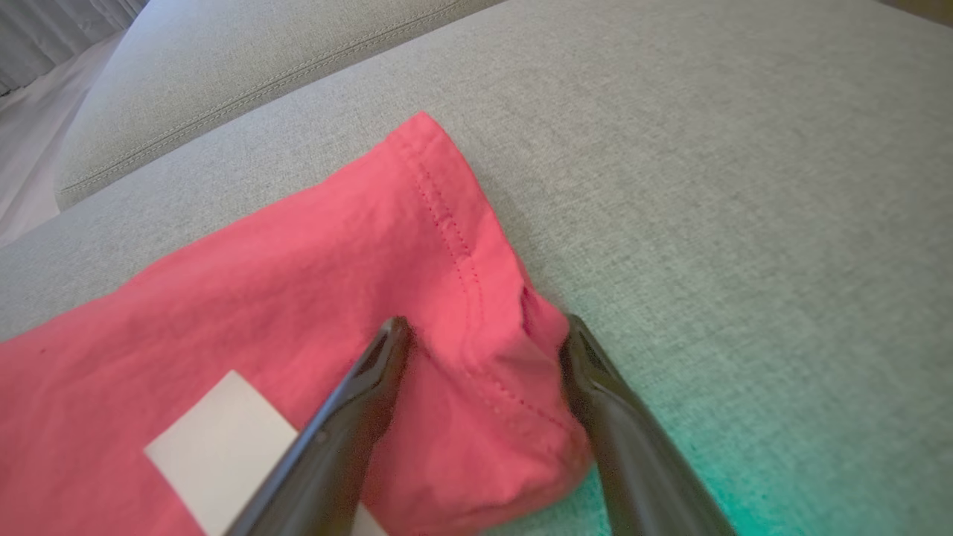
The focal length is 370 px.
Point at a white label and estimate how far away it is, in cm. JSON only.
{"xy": [223, 438], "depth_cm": 8.9}
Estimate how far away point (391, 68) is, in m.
0.22
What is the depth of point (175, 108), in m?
0.35
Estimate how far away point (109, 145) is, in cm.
35.0
